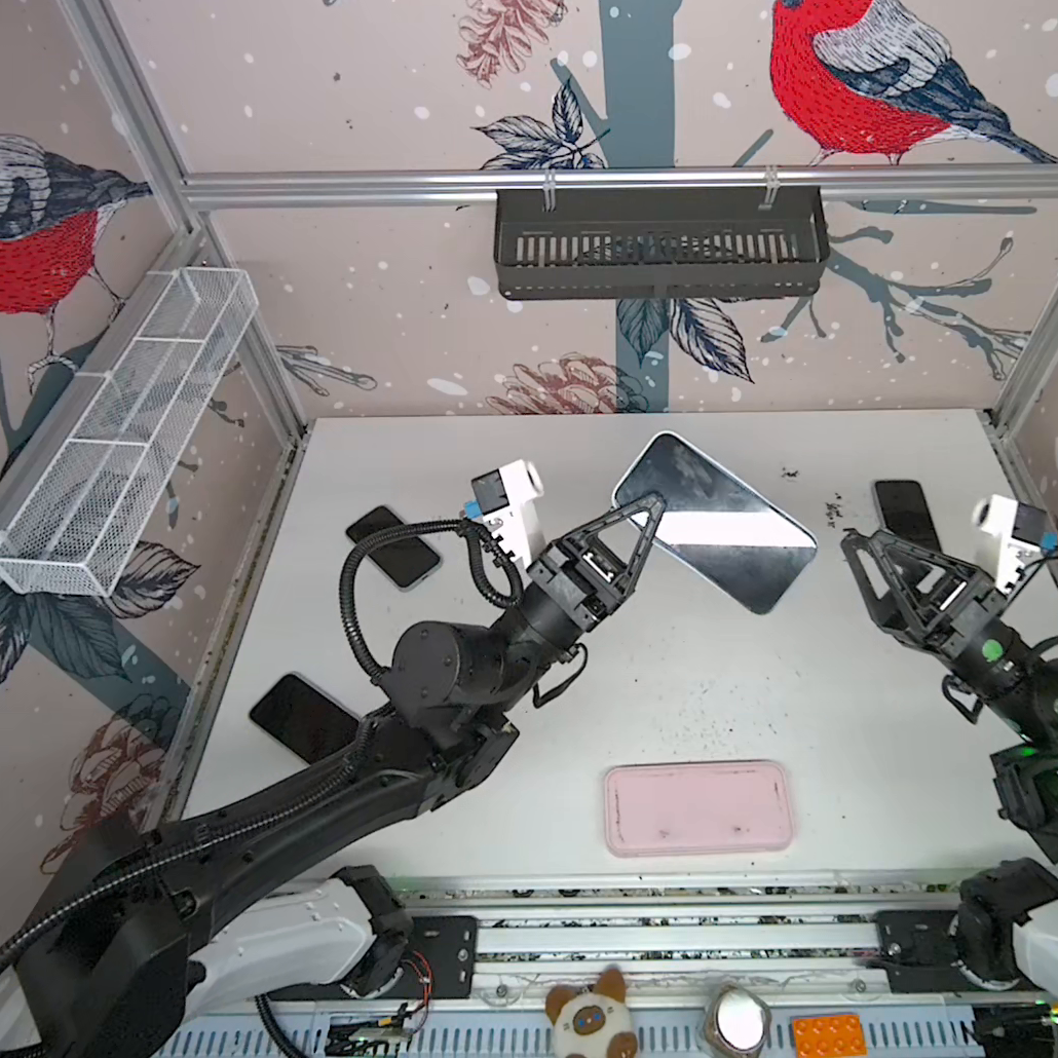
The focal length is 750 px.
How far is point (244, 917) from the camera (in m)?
0.534
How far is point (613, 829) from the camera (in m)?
0.801
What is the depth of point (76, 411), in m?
0.750
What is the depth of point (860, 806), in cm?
84.1
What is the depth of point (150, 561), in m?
0.924
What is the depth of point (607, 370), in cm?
122.6
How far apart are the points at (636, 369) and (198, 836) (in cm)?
92.5
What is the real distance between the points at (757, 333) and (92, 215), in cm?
88.9
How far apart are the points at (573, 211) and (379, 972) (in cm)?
86.4
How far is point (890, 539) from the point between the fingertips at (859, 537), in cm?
4.0
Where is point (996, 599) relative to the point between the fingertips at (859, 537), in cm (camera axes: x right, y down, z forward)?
8.3, 4.2, -5.7
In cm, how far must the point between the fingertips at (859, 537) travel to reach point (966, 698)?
15.2
